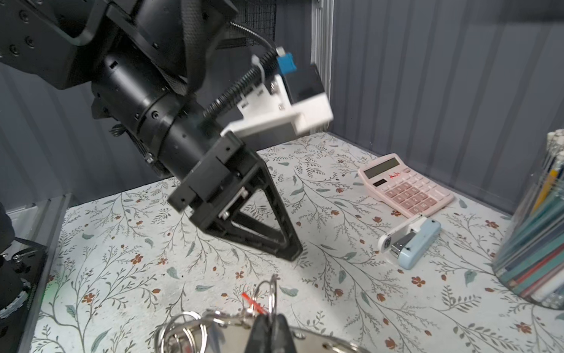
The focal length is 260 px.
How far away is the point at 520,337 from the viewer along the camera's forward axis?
289 millimetres

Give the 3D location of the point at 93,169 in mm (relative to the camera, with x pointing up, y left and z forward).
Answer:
(15, 461, 606)

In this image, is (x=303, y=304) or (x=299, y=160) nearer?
(x=303, y=304)

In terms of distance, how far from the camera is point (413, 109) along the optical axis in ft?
1.98

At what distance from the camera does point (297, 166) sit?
2.135 feet

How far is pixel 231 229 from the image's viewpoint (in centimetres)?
20.2

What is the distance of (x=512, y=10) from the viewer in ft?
1.37

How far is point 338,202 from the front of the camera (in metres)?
0.51

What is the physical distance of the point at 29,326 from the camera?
0.32 meters

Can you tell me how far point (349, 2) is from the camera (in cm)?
67.9

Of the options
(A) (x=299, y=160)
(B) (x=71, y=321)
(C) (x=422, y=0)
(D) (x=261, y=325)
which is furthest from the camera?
(A) (x=299, y=160)

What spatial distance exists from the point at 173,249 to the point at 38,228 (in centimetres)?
30.8

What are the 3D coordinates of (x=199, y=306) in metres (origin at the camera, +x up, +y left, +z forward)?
(-0.162, 0.112, 0.334)

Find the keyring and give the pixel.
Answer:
(331, 349)

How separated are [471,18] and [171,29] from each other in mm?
526

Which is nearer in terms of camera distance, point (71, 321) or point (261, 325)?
point (261, 325)

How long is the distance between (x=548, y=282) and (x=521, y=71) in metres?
0.30

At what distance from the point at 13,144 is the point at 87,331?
0.45m
